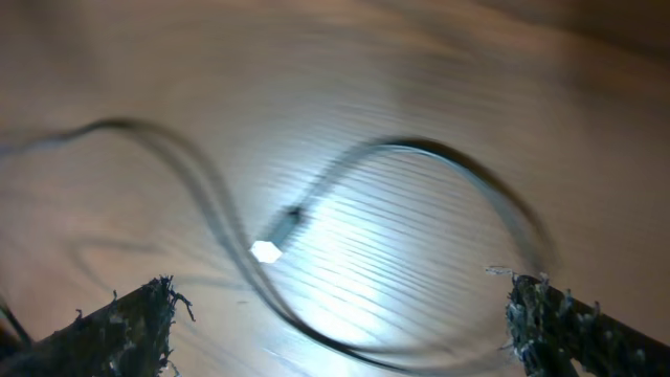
1. distance from camera to the spot at pixel [311, 139]? Answer in cm.
19.7 centimetres
2. Less than 30 centimetres between the lens and the spot at pixel [434, 46]?
Yes
3. The spot at pixel [486, 83] and the spot at pixel [250, 272]: which one is nearer to the camera?
The spot at pixel [486, 83]
4. Need depth of the spot at pixel [490, 59] from the camera. Answer in cm.
16.0 centimetres
5. Tell me which of the spot at pixel [50, 58] and the spot at pixel [474, 202] sits nearer to the lens.
The spot at pixel [474, 202]
6. How far do you reckon the spot at pixel [50, 58] is from the spot at pixel [311, 139]? Answer in cm.
20.1 centimetres
7. Quick check: how far is the spot at pixel [250, 272] from the spot at pixel [474, 202]? Answer in cm.
15.5 centimetres
